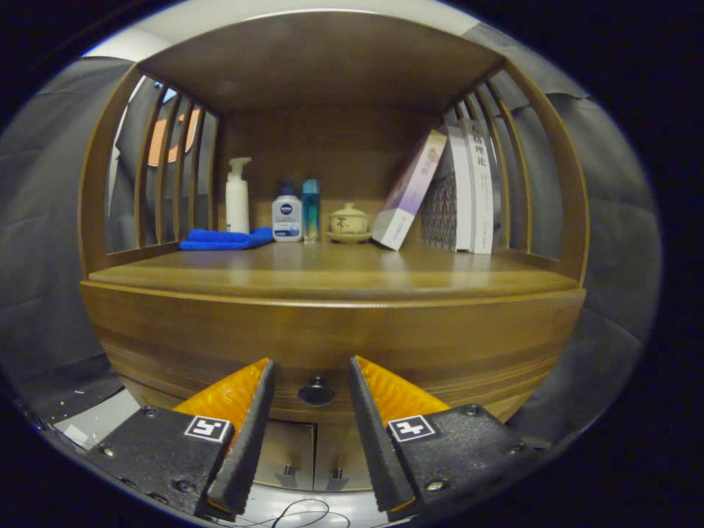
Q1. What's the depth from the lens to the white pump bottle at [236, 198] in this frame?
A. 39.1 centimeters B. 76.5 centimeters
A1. A. 39.1 centimeters

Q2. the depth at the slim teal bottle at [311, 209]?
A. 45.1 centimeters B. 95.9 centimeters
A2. A. 45.1 centimeters

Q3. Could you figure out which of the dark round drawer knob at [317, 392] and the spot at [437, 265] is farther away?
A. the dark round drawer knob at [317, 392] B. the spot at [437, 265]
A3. B. the spot at [437, 265]

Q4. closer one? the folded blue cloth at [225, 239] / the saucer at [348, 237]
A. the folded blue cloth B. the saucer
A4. A. the folded blue cloth

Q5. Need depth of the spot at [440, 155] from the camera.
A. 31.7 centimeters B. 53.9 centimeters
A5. A. 31.7 centimeters

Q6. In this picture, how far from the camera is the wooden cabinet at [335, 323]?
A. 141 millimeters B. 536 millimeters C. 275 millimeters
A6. A. 141 millimeters

